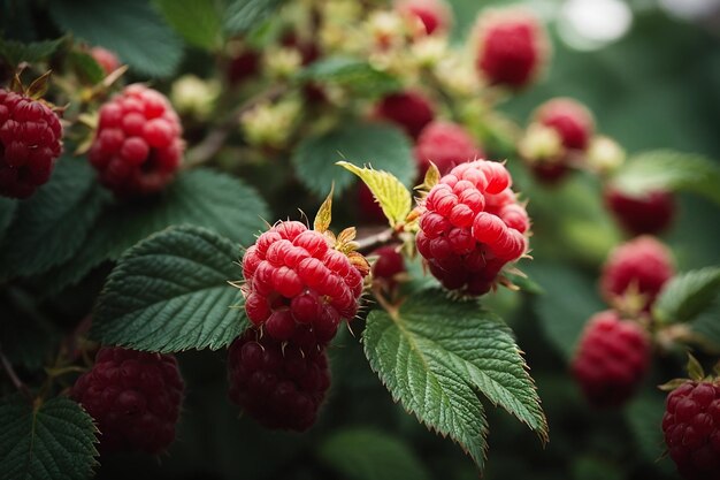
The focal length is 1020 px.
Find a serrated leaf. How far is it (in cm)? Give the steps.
Position in the image: (162, 213)
Opposite edges: (47, 275), (254, 190)
Apparent size = sqrt((254 - 47)^2 + (275 - 190)^2) = 224 px
Real size ≈ 4.4 cm
Distance from the camera = focal length * real size / apparent size = 1020 * 4.4 / 224 = 20.0 cm
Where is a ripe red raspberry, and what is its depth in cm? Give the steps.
Position in the image: (472, 227)
Opposite edges: (459, 292), (485, 161)
Apparent size = sqrt((485 - 459)^2 + (292 - 161)^2) = 134 px
Real size ≈ 2.3 cm
Distance from the camera = focal length * real size / apparent size = 1020 * 2.3 / 134 = 17.5 cm
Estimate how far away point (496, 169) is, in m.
0.18
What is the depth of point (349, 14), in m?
0.26
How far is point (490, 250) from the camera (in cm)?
17.3
